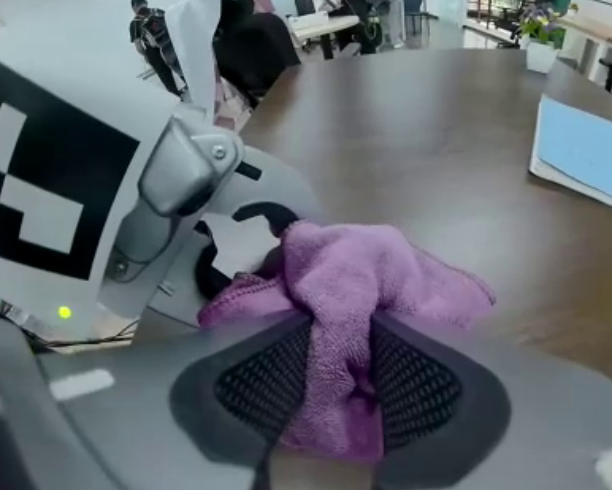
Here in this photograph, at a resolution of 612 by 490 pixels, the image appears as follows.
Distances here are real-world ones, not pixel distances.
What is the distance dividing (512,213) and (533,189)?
1.89 inches

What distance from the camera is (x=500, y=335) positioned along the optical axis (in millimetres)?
133

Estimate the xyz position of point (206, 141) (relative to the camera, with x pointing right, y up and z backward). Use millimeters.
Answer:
(-45, 43, -96)

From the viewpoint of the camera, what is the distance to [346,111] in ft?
1.12

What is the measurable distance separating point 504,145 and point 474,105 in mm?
113

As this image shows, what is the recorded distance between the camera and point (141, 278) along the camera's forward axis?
10.3cm

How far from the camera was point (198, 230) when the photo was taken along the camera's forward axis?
0.394ft

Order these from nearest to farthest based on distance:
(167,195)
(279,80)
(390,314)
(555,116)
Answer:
1. (167,195)
2. (390,314)
3. (555,116)
4. (279,80)

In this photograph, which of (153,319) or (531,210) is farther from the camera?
(153,319)

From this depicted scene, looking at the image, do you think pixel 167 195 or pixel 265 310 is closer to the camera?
pixel 167 195

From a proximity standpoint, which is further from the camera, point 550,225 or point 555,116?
point 555,116

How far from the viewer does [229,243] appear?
0.828 feet

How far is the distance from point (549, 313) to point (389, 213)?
6.26 inches

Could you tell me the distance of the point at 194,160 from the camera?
0.08 metres

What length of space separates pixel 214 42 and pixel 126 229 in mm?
925

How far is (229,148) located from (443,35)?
5.03 meters

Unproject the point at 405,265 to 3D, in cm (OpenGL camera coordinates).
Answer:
(4.6, -1.1, -10.7)

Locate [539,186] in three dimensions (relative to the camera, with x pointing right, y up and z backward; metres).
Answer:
(0.242, 0.050, -0.173)

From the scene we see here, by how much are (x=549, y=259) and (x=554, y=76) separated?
516mm

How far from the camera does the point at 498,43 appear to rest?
2012 mm

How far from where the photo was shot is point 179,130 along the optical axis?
0.07 m

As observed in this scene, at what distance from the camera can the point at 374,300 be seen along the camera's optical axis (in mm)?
103

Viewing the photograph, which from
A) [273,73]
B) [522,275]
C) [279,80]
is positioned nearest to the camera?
[522,275]
